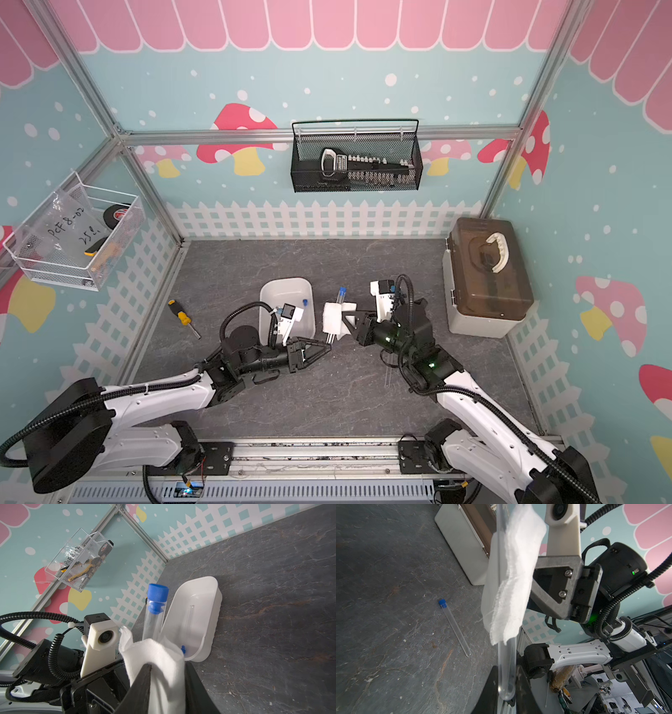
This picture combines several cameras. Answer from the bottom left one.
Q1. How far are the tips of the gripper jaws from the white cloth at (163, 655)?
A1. 0.024 m

